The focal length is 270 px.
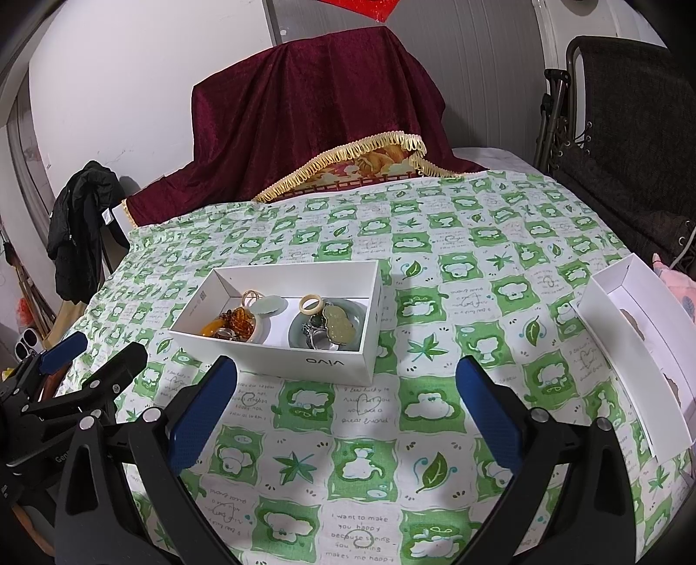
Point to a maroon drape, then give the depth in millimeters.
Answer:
(314,109), 381 millimeters

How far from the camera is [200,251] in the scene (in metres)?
0.41

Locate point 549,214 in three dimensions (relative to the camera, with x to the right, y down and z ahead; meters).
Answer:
(0.302, -0.103, 0.301)

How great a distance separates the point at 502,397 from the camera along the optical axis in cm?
6.5

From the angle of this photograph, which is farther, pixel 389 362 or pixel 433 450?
pixel 389 362

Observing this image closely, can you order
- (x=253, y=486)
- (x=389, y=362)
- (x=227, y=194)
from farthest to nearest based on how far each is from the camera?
(x=227, y=194) > (x=389, y=362) > (x=253, y=486)

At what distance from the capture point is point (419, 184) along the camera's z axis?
429 mm

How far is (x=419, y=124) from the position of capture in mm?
392

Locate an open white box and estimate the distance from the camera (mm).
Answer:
(279, 322), 257 mm

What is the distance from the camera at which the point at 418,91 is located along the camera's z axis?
0.35 meters

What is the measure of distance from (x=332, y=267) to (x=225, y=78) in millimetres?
444

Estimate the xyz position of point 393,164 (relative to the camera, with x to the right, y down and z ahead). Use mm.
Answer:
(89, -223, 457)

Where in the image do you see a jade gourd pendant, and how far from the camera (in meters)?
[335, 325], 0.221 meters

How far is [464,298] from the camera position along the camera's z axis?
227 mm

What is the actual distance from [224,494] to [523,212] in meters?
0.46

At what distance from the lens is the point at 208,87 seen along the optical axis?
1.189 ft

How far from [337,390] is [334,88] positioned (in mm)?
435

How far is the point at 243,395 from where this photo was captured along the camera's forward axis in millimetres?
197

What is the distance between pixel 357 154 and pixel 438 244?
0.760 feet

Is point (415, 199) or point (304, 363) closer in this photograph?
point (304, 363)

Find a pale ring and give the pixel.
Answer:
(312, 304)

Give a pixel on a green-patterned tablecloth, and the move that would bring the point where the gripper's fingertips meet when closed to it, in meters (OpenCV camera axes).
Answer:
(435, 244), offset (0.102, -0.083, 0.165)
